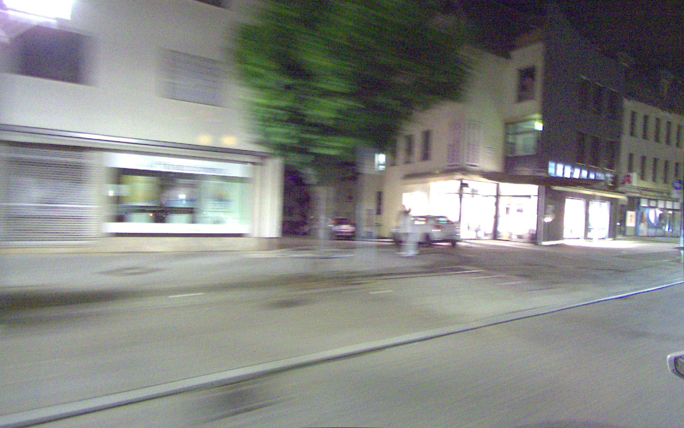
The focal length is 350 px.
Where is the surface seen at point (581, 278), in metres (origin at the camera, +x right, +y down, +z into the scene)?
(5.78, 1.43, 8.54)

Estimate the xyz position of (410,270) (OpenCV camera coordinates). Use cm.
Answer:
(163, 126, 863)

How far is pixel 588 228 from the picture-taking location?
74.2 ft

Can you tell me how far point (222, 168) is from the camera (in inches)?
434

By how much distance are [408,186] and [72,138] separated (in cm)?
1806

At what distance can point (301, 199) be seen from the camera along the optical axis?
45.2m

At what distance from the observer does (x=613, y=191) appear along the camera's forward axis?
21815 millimetres

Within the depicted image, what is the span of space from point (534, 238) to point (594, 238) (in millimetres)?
6753

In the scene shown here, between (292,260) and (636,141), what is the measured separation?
3016cm

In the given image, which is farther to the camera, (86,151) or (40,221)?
(40,221)

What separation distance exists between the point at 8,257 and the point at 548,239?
2163 centimetres

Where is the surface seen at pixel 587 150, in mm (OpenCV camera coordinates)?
(14982, -3900, 21595)

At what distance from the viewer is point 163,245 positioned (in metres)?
10.4

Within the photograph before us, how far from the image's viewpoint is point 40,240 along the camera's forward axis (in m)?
9.23

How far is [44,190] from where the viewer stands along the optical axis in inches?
405

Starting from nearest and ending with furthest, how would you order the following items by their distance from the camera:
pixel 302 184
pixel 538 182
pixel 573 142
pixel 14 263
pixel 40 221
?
pixel 14 263 → pixel 40 221 → pixel 538 182 → pixel 573 142 → pixel 302 184

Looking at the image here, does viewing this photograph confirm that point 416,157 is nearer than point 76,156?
No

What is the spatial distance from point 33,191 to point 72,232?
1.46 m

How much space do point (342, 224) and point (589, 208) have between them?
17.0 meters

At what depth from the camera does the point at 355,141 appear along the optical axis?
642 centimetres

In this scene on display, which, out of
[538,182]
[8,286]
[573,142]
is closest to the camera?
[8,286]

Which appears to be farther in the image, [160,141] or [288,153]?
[160,141]

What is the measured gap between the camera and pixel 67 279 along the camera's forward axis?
6252mm
